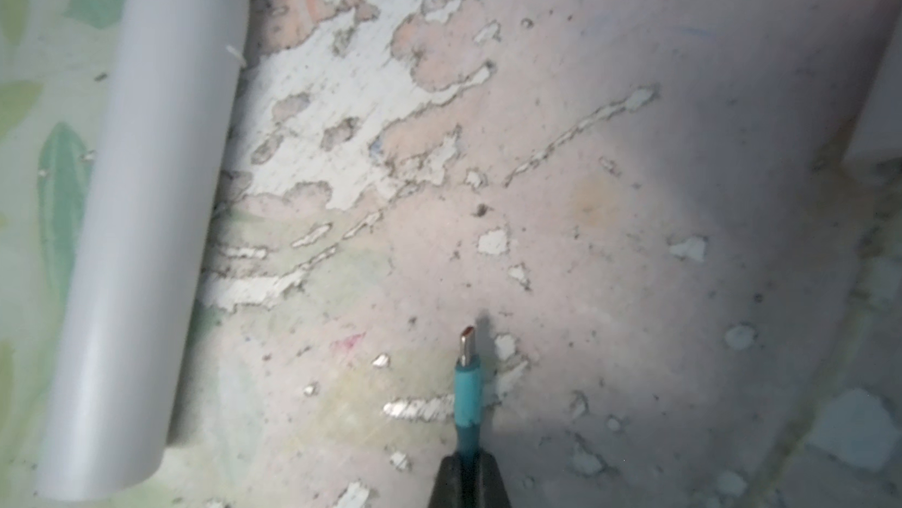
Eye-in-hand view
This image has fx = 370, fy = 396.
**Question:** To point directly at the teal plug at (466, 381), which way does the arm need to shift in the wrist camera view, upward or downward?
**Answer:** up

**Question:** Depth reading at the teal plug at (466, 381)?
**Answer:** 9.1 centimetres

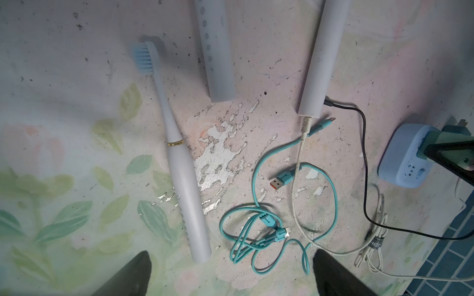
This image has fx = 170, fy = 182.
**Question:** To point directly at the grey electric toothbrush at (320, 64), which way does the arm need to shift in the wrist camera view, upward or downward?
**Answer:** up

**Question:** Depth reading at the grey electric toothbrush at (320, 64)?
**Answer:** 17.4 centimetres

